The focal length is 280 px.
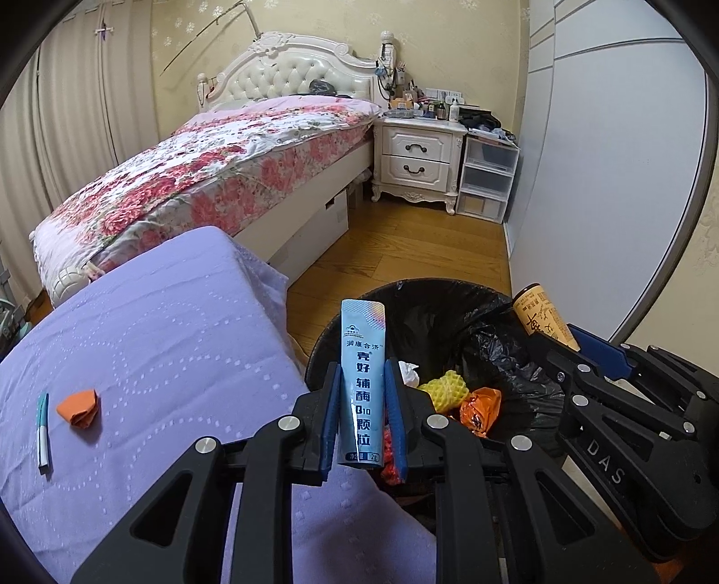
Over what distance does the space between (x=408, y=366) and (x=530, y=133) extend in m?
1.420

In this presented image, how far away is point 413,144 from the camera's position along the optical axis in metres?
1.361

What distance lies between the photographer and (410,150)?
1.393 meters

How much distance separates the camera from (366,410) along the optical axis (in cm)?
10.6

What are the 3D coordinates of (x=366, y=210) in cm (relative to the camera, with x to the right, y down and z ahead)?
(1.9, -56.3, 163.4)

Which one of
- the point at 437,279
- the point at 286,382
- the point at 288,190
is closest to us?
the point at 286,382

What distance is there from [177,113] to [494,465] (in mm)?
3524

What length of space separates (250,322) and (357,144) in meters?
1.395

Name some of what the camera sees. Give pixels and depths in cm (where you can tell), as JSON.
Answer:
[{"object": "wardrobe door", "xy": [607, 180]}, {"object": "black-lined trash bin", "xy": [419, 322], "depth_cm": 34.3}, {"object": "orange wrapper", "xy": [481, 407], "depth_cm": 26.4}, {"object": "white nightstand", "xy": [418, 157], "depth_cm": 140.8}, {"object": "light blue sachet", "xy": [362, 360], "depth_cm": 12.1}, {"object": "teal-and-white pen", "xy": [42, 431]}]

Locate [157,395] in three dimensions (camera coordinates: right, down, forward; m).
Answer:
(-0.137, 0.062, 0.138)

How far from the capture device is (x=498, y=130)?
118.9 cm

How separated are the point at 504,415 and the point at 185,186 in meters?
0.732

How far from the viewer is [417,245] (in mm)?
1352

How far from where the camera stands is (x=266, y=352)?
165 millimetres

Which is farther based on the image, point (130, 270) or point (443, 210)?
point (443, 210)

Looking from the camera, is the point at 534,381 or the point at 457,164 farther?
the point at 457,164

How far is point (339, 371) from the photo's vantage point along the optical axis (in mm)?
114

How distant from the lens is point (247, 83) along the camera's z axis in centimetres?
159.2
